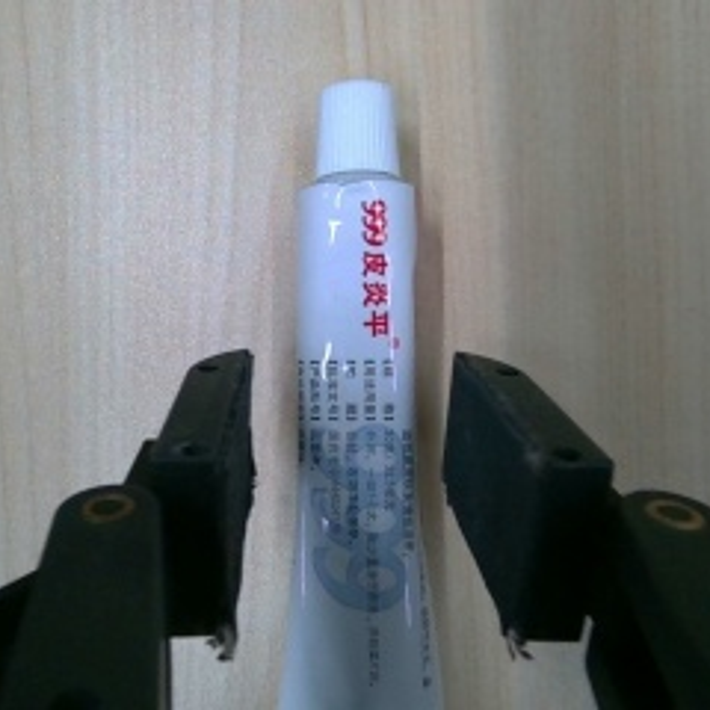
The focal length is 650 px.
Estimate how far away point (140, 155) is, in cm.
13.3
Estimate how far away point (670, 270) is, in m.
0.117
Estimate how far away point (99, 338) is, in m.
0.134
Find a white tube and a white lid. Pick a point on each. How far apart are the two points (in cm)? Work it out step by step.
White tube: pixel (362, 658), depth ≈ 9.1 cm
White lid: pixel (359, 110), depth ≈ 10.9 cm
Gap in the image plane ≈ 8.4 cm
Depth gap = 10.9 − 9.1 = 1.8 cm
Straight-line distance = √(gap in the image plane² + depth gap²) = √(8.4² + 1.8²) = 8.6 cm
